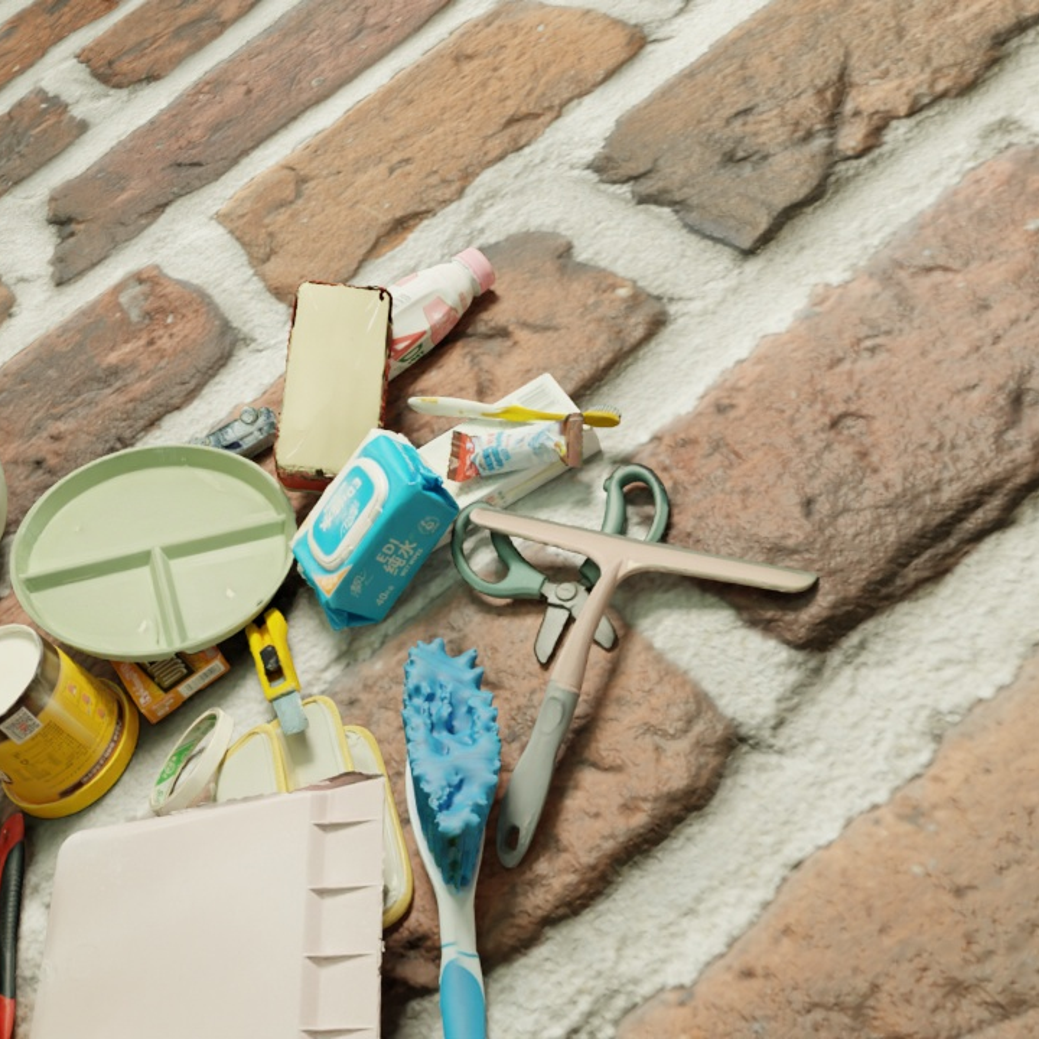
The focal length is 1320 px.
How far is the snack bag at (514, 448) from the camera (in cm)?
99.3
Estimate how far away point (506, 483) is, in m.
1.021
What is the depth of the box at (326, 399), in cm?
107.5
